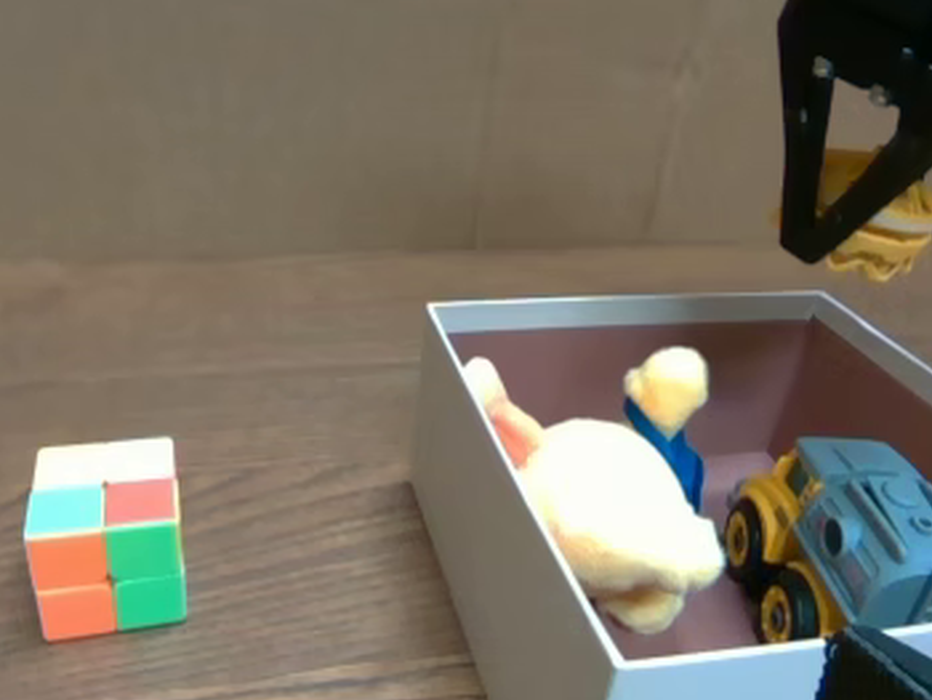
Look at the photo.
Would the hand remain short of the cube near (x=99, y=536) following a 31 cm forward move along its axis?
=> nope
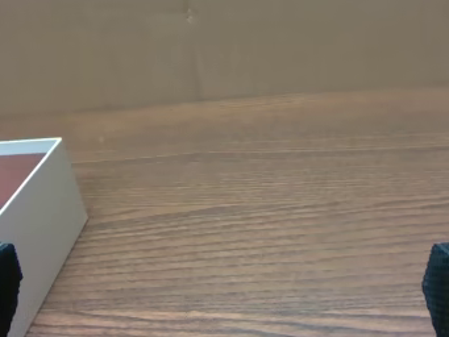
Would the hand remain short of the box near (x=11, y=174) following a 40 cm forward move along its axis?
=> nope
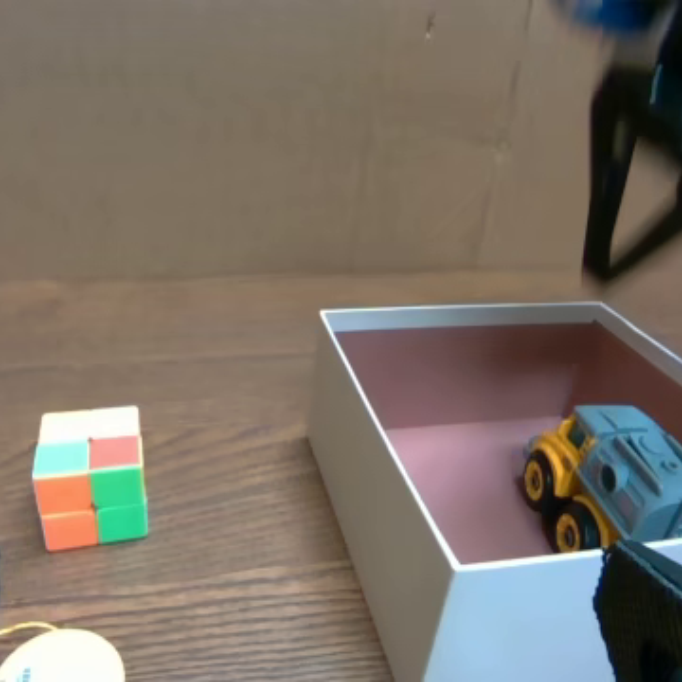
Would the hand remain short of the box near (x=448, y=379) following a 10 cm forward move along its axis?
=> yep
